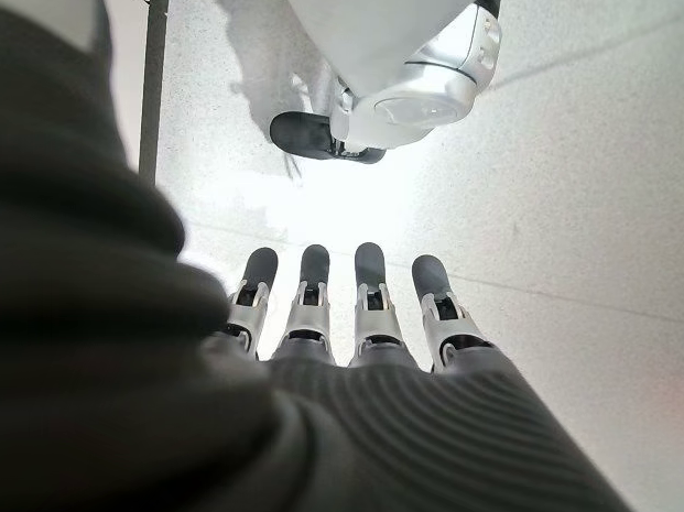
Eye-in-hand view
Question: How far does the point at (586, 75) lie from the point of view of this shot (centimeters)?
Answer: roughly 50.5 cm

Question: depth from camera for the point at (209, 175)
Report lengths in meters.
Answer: roughly 0.508 m

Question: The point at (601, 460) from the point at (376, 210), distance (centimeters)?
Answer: roughly 70.4 cm

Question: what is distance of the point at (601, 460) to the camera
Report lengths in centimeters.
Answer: roughly 70.2 cm

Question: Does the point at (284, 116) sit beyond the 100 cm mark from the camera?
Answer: no

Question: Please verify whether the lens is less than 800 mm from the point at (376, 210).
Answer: yes

